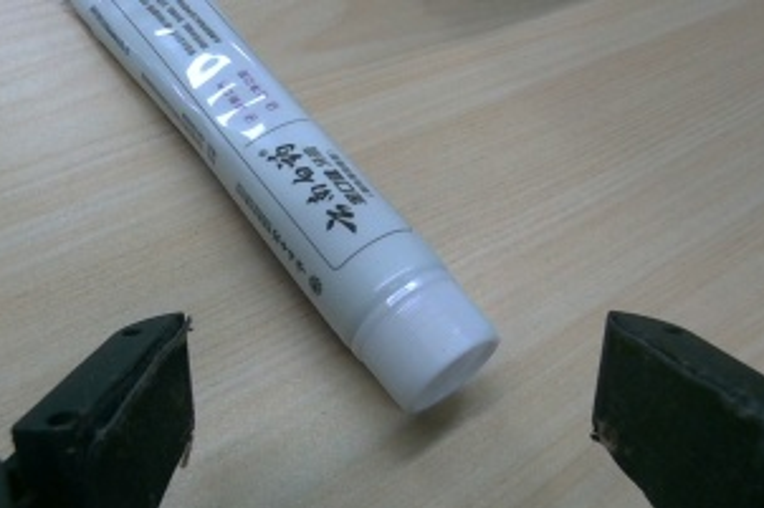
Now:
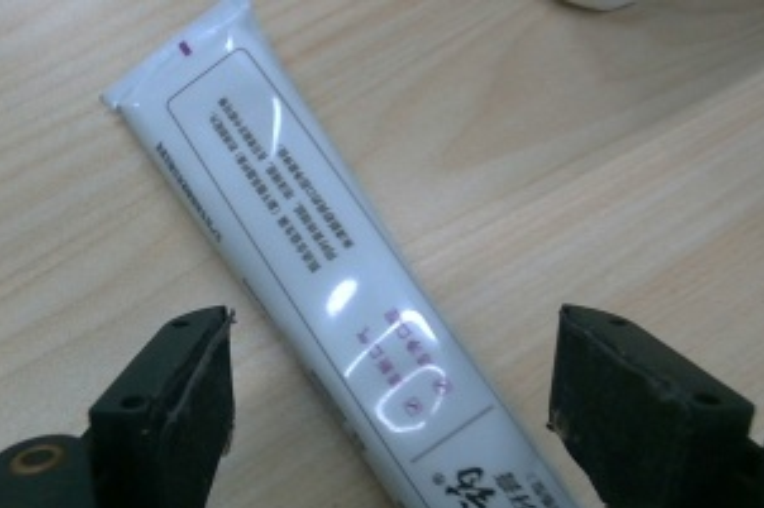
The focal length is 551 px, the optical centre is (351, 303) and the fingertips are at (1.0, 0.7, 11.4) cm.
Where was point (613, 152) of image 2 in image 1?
[433, 49]
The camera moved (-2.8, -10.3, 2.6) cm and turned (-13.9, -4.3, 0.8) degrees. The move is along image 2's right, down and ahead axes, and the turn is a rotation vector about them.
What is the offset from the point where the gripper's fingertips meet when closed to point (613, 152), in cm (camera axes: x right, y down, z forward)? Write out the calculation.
Same point in image 1: (433, 49)
Lens distortion: small
With the camera's turn undone = (433, 49) rotated by (13.9, 4.3, -0.8) degrees = (488, -145)
Disparity in y = -145 - 152 = -297 px
Pixels from centre = -145 - 303 = -448 px
Depth = (focal length · move down - pixels from centre · move ahead) / disparity = (551 · (-10.3) - (-448) · 2.6) / (-297) = (-5675.3 - (-1164.8)) / (-297) = -4510.5 / (-297) = 15.2 cm
Right of the camera = (x - centre x) · depth / focal length = (613 - 351) · 15.2 / 551 = 7.2 cm
Down from the camera = (y - centre y) · depth / focal length = (152 - 303) · 15.2 / 551 = -4.2 cm
From the fingertips = (right, down, depth) - fingertips = (7.2, -4.2, 15.2) - (1.0, 0.7, 11.4) = (6.2, -4.9, 3.8) cm
Between the fingers? no
